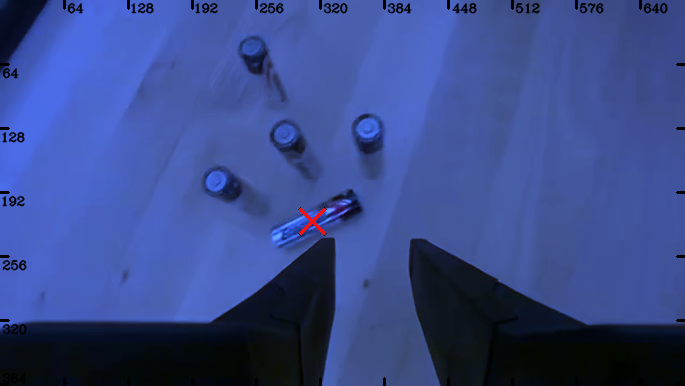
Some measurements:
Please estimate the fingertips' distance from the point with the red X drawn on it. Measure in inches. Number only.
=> 3.1
